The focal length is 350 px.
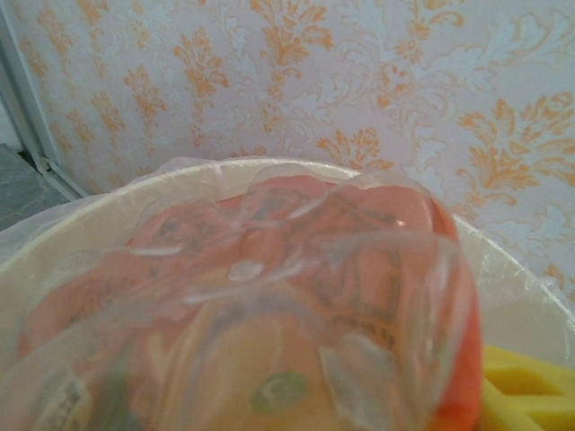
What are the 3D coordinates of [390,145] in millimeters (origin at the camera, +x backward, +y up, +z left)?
(-206, 40, -58)

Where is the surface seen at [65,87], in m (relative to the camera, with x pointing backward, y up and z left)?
(-0.426, 0.153, 0.277)

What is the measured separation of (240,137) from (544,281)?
0.738 feet

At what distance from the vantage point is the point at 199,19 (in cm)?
24.4

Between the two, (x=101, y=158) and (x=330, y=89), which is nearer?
(x=330, y=89)

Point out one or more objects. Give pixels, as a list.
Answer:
- squashed orange bottle (269,296)

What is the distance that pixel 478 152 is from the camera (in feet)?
0.59

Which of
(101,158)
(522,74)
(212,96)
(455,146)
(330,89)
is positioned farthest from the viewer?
(101,158)

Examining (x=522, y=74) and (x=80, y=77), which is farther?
(x=80, y=77)

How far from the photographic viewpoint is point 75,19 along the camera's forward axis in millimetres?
335

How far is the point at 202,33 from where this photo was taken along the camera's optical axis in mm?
249

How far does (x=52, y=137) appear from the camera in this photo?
21.21 inches

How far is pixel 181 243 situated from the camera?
0.18 meters

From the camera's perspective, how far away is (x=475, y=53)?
6.18 inches

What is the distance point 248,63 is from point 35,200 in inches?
16.24

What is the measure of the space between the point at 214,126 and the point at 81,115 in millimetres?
252

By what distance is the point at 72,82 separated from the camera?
407 millimetres

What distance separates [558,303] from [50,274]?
0.22 m
